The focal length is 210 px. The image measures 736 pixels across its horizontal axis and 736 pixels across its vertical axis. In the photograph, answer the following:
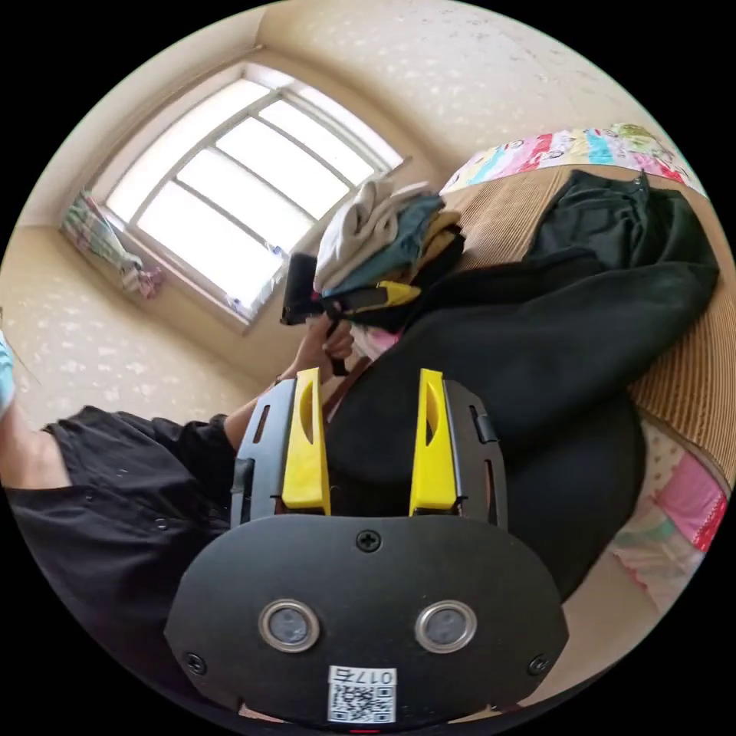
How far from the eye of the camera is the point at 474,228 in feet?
1.692

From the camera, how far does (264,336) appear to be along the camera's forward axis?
1328mm

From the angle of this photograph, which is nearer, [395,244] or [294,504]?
[294,504]

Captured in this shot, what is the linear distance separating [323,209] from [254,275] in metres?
0.712

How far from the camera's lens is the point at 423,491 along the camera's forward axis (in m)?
0.062

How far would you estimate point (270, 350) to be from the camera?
1368mm

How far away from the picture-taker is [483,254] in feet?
1.423

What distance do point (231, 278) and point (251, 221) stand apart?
1.445 ft

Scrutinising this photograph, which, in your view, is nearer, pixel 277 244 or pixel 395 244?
pixel 395 244

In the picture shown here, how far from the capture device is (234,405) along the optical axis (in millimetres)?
1019

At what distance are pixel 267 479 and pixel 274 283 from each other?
5.006ft

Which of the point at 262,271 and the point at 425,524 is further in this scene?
the point at 262,271

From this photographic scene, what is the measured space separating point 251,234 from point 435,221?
1409 millimetres

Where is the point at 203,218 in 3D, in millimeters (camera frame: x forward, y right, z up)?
(1009, -1185, 1124)

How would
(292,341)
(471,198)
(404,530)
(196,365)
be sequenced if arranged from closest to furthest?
(404,530)
(471,198)
(196,365)
(292,341)

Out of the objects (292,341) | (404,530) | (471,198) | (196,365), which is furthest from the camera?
(292,341)

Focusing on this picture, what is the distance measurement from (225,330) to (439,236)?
137.1cm

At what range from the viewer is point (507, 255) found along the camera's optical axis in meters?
0.370

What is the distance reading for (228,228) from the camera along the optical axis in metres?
1.115

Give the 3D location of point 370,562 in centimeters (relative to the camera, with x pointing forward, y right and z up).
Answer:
(4.0, 0.0, -4.4)

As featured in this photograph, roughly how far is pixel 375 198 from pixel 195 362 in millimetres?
1272

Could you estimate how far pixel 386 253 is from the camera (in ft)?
1.134

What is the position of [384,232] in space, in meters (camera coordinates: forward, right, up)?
(0.325, 0.028, 0.247)
